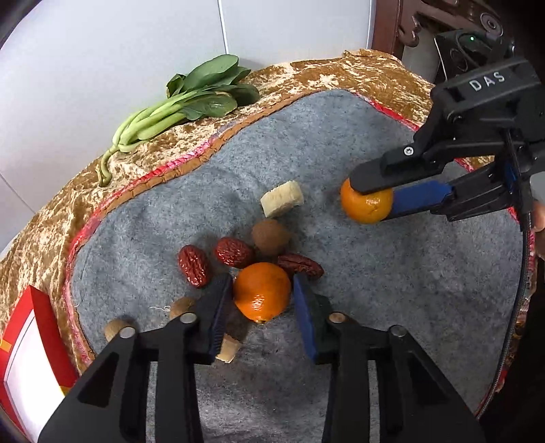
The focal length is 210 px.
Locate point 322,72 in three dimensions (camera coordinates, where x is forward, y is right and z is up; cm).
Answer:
(28.2, 10.4, 26.3)

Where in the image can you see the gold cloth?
[61,218]

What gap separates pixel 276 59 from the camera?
28.1 cm

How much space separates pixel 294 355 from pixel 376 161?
12.2cm

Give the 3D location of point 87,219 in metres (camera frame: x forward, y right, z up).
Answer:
(0.156, -0.176, 0.004)

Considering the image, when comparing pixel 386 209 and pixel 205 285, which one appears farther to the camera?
pixel 205 285

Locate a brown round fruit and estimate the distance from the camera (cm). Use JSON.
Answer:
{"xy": [270, 236], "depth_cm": 13.4}

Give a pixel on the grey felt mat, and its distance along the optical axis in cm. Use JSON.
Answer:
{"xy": [391, 306], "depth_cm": 10.6}

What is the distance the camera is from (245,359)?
109mm

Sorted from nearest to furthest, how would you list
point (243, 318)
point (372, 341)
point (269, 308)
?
point (372, 341) → point (269, 308) → point (243, 318)

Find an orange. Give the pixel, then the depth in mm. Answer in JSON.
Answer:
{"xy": [262, 301], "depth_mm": 103}

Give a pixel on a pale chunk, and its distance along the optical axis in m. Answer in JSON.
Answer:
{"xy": [230, 347], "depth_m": 0.107}

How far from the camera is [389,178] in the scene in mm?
94

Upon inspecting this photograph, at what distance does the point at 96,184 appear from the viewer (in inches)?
7.78

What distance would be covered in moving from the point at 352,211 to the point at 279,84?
0.825 feet

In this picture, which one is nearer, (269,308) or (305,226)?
(269,308)

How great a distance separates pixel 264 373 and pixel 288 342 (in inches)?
0.96

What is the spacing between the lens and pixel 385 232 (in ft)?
0.457

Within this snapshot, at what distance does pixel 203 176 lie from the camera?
0.168 meters

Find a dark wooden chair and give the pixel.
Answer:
[425, 20]

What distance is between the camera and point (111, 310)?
117 millimetres

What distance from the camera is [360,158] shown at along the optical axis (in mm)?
179

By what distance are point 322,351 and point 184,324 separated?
5.2 cm
